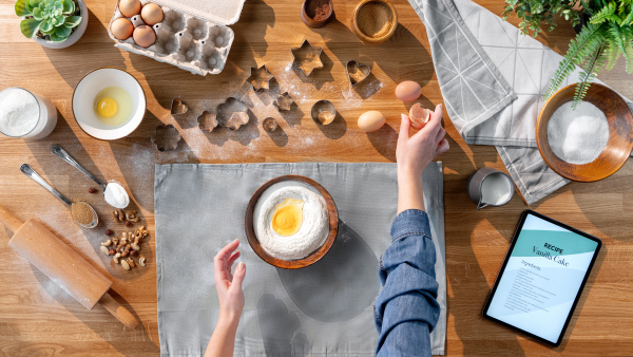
Query: how big is the metal spoon with salt at (85, 172) lengthwise
A rough figure will do.
Result: about 20 cm
Query: Let's figure out how wide the small white bowl at (89, 102) is. A rough figure will do.
Result: about 15 cm
Query: How far does the small wooden bowl at (313, 254) lie from the point of view of this shot? A rough figure will do.
Result: about 92 cm
Query: What is the maximum extent of the tablet computer? A rough figure will do.
Result: about 24 cm
Query: Does the tablet computer surpass 8.5 cm in width?
Result: yep
Query: Longest visible extent of the spoon with brown spice at (75, 207)? A rough figure will do.
Result: about 20 cm
Query: the small wooden bowl at (313, 254), width
A rough figure will do.
Result: about 18 cm
